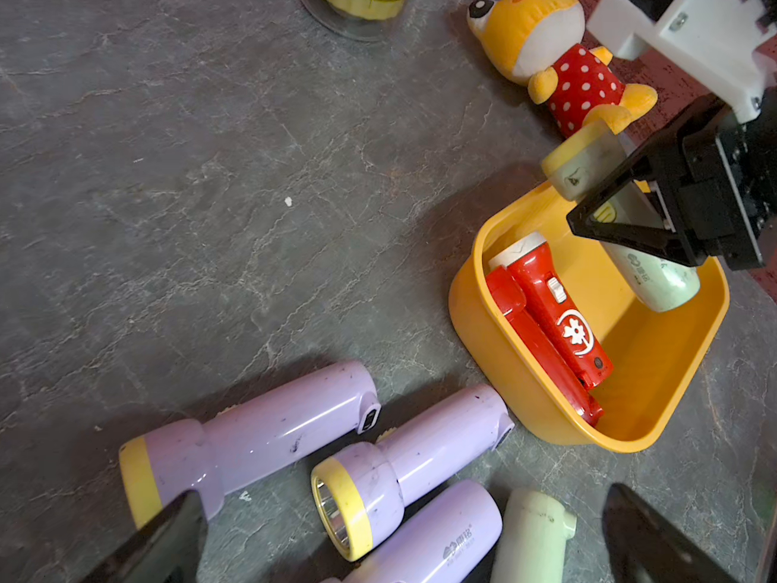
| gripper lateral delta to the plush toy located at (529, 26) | 12.8 cm to the right. |
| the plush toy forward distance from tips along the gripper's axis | 41.1 cm. |
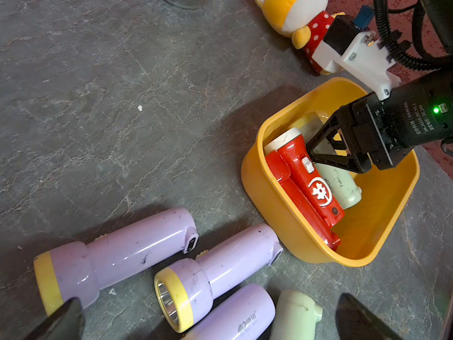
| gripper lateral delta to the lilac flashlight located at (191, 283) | 1.4 cm to the left. |
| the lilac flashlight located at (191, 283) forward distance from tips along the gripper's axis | 7.2 cm. |
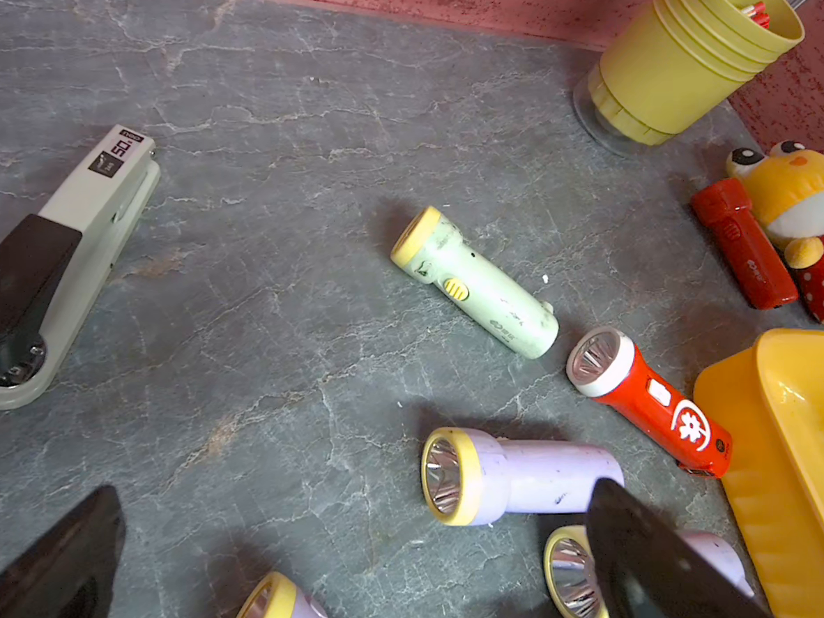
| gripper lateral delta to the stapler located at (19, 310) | 13.8 cm to the left. |
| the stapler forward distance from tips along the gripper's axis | 9.8 cm. |
